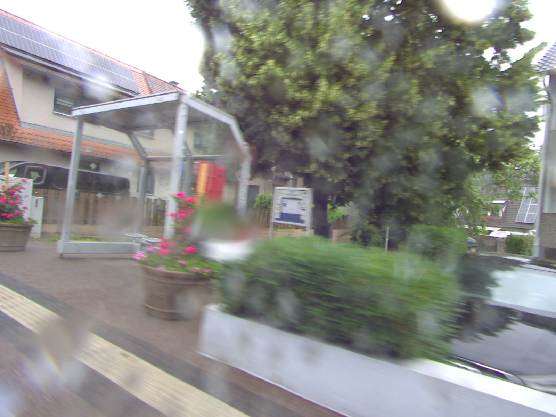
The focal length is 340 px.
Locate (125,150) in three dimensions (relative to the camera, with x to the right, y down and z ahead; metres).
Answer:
(-6.80, -2.52, 15.87)

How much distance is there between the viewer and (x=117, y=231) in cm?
1106

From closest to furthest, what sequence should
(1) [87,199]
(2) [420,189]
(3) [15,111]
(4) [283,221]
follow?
(4) [283,221] → (2) [420,189] → (1) [87,199] → (3) [15,111]

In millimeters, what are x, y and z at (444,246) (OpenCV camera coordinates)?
(3580, 783, 7143)

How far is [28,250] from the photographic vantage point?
264 inches

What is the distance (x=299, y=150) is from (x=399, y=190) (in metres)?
2.83

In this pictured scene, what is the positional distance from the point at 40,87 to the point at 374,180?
12.8 m

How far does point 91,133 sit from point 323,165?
39.7ft

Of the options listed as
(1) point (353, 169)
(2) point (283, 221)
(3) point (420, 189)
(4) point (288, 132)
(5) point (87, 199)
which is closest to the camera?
(4) point (288, 132)

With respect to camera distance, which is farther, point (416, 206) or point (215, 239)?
point (416, 206)

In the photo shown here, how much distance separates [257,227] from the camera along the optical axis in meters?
16.8

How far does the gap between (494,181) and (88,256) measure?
88.9 ft

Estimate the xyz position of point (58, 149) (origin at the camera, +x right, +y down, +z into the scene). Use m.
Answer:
(-8.13, -2.09, 13.27)

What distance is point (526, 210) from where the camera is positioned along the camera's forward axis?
43.8 m

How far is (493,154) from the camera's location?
876 cm

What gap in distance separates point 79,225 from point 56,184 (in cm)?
196

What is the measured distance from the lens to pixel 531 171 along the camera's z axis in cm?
2354

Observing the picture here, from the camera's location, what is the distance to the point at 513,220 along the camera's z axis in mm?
43994

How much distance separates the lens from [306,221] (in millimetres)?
7353

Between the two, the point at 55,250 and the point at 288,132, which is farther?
the point at 55,250

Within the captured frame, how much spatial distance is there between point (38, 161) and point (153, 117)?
9.84 meters

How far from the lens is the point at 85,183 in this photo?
6.44m

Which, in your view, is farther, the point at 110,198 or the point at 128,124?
the point at 110,198
